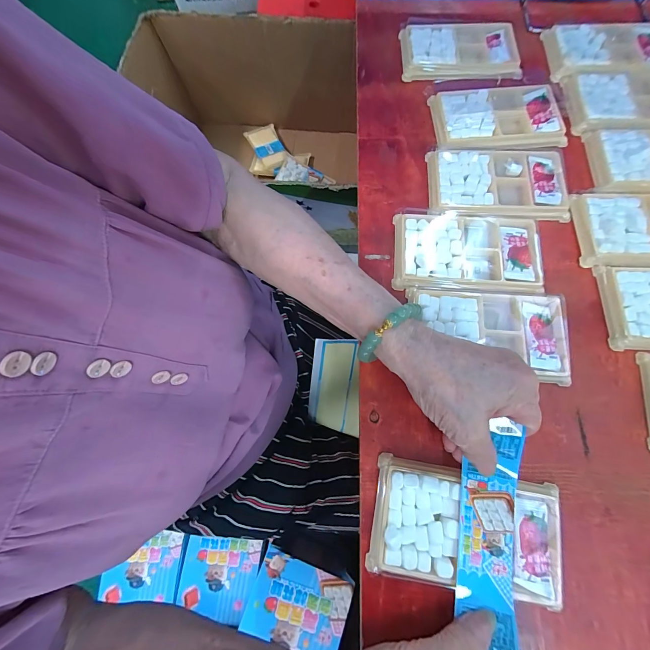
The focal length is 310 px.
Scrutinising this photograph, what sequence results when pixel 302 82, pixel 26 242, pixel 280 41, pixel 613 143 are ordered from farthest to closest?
pixel 302 82
pixel 280 41
pixel 613 143
pixel 26 242

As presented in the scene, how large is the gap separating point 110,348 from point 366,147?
311 mm

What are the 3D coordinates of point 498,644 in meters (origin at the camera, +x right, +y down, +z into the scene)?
(0.109, 0.200, 0.192)

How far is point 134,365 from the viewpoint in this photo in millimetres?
214

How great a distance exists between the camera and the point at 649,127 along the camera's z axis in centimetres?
31.4

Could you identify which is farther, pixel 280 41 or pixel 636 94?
pixel 280 41

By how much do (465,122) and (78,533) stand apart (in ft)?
1.56

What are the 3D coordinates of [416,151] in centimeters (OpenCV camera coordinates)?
(10.1, -19.0, 33.0)

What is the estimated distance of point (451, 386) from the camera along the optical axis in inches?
7.22

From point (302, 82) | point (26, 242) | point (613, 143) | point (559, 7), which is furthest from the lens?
point (302, 82)

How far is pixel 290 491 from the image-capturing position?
37.5 centimetres

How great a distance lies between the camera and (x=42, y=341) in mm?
163

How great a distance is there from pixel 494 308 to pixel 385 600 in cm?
24.5

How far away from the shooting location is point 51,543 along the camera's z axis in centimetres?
18.5

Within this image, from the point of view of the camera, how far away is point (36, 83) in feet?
0.45

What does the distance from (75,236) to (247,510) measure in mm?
328

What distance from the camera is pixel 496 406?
0.19 metres

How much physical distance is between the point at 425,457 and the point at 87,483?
233mm

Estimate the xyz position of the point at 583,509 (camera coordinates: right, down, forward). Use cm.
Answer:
(19.9, 14.1, 23.2)

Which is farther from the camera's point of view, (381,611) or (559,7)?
(559,7)

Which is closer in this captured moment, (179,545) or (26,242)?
(26,242)

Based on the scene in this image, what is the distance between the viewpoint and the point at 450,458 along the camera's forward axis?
243 millimetres

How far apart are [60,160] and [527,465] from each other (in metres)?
0.37
